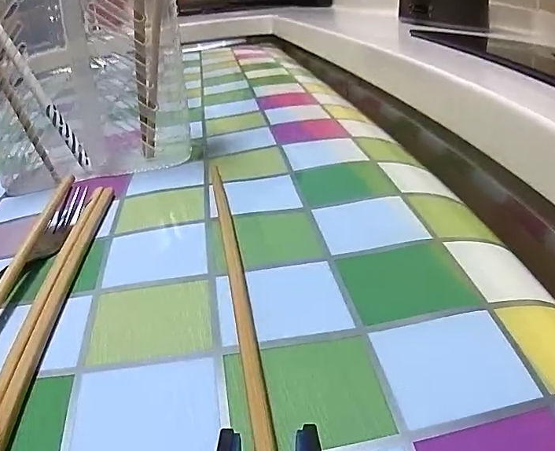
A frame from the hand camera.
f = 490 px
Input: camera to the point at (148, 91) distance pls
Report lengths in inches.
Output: 11.7 inches
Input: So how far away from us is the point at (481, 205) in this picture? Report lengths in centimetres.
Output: 27.7 centimetres
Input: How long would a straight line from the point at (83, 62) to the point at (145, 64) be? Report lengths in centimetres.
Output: 4.0 centimetres
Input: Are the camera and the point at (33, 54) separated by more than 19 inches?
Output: no
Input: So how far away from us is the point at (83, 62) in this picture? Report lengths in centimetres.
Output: 28.0 centimetres
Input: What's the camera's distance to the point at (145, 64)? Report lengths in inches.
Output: 11.3 inches
